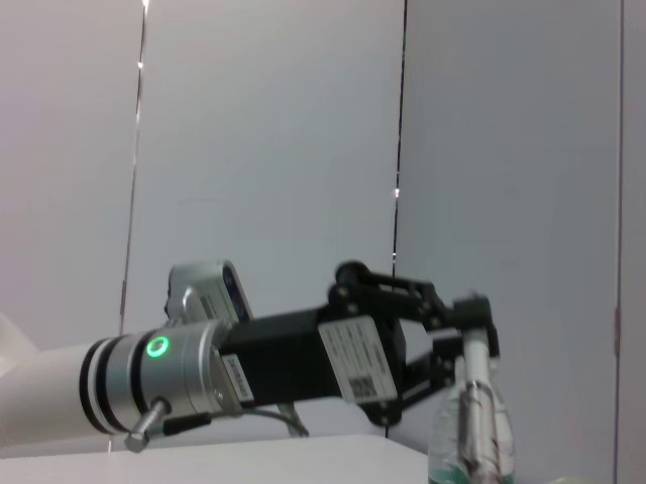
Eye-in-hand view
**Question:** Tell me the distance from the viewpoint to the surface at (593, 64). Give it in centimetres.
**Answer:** 64.2 centimetres.

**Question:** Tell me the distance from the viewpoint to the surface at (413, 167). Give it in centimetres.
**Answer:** 91.5 centimetres.

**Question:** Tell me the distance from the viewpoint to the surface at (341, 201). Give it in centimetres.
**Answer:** 90.3 centimetres.

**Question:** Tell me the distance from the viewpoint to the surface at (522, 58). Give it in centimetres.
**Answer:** 73.2 centimetres.

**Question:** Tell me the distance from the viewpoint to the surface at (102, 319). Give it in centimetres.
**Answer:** 75.6 centimetres.

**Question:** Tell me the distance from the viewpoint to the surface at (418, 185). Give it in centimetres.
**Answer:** 89.8 centimetres.

